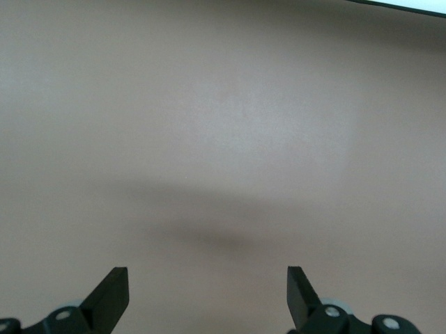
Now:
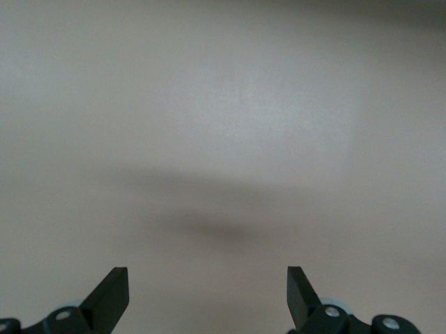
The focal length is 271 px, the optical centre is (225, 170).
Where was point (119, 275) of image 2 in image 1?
on the gripper
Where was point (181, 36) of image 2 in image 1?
[189, 53]
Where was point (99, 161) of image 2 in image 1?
[107, 169]
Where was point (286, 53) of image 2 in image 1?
[286, 71]
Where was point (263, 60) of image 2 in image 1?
[265, 76]
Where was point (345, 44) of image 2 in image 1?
[343, 63]
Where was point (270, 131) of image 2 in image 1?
[272, 143]
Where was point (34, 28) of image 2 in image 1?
[51, 44]
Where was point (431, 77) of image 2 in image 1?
[423, 95]
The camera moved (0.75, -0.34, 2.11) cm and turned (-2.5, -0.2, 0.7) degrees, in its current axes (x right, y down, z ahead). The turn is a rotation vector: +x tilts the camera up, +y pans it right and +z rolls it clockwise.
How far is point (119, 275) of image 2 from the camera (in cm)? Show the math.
In image 1: it moves with the camera, so can't triangulate
Depth ≈ 13.9 cm
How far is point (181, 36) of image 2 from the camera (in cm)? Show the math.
In image 1: (189, 53)
Lens distortion: small
Without the rotation = (189, 53) rotated by (2.5, 0.2, -0.7) degrees = (188, 39)
Parallax in x = 188 − 181 = 7 px, too small to triangulate
Depth ≈ 43.5 cm
